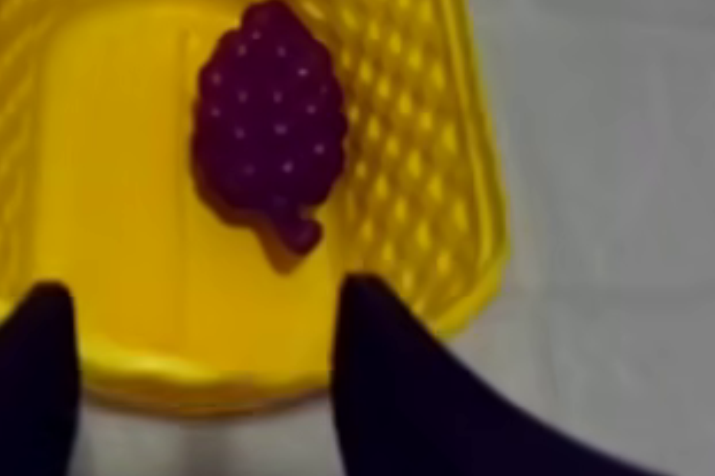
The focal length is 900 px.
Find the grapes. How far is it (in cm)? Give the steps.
Location: (267, 120)
Edge pixels: (192, 129), (346, 140)
Size in pixels = √((346 - 192)² + (140 - 129)²) = 154 px
Actual size ≈ 6.1 cm
Depth = focal length · actual size / size in pixels = 900 · 6.1 / 154 = 35.6 cm
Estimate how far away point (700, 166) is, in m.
0.43
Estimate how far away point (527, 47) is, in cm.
45.0
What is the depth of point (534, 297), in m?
0.38
